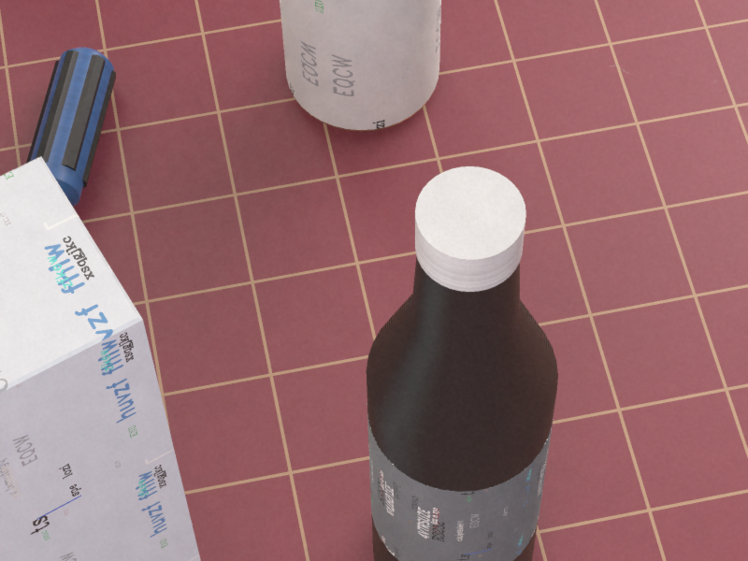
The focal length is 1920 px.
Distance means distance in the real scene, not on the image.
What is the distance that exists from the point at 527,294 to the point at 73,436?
340 millimetres

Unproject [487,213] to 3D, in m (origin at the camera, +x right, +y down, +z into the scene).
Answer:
(0.031, -0.018, 0.520)

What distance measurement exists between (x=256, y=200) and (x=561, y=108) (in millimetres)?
137

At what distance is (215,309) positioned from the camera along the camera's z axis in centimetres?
77.2

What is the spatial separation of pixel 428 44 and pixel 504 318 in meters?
0.260

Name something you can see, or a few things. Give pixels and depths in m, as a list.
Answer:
- screwdriver [73, 118]: 0.792 m

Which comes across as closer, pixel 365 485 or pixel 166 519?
pixel 166 519

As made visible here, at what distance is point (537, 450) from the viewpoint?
60.6cm

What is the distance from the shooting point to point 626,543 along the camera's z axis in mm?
718

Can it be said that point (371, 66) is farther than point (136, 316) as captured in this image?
Yes

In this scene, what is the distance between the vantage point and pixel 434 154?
2.655 ft

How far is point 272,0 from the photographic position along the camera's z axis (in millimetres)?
853

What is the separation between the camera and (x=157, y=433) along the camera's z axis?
1.594 ft

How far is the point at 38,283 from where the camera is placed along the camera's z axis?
44.4 cm

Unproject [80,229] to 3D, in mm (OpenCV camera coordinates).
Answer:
(-69, -12, 451)

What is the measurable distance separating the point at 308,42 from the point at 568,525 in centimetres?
21.8

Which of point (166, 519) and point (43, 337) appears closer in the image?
point (43, 337)

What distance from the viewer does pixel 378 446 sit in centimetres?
61.3
